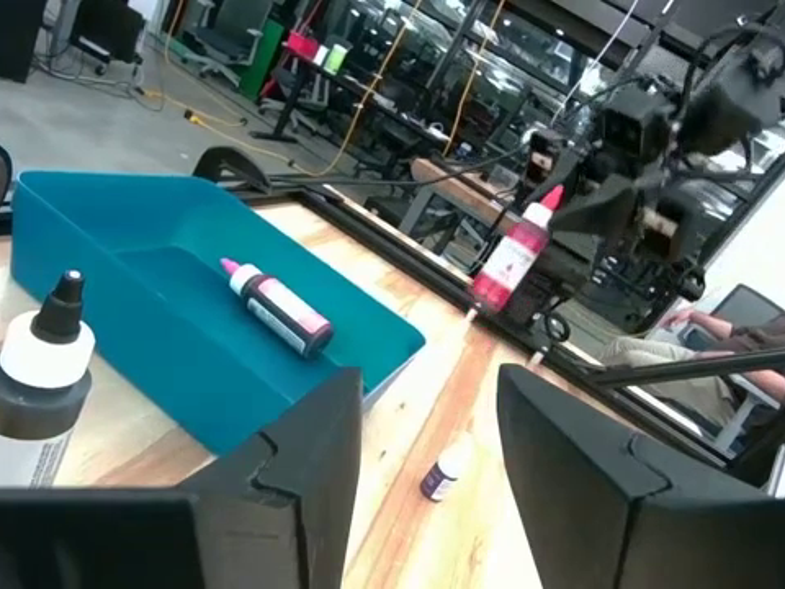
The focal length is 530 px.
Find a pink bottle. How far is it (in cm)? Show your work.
Location: (525, 239)
Edge pixels: (480, 304), (561, 187)
Span in the image = √((561 − 480)² + (304 − 187)²) = 142 px
Physical span ≈ 12.6 cm
Distance = focal length × physical span / span in the image = 530 × 12.6 / 142 = 47.0 cm
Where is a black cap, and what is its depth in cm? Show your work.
Location: (58, 321)
Edge pixels: (53, 343), (62, 275)
Span in the image = √((62 − 53)² + (343 − 275)²) = 69 px
Physical span ≈ 2.4 cm
Distance = focal length × physical span / span in the image = 530 × 2.4 / 69 = 18.4 cm
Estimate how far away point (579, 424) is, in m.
0.076
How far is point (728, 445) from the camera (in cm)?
75.7
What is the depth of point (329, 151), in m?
3.979
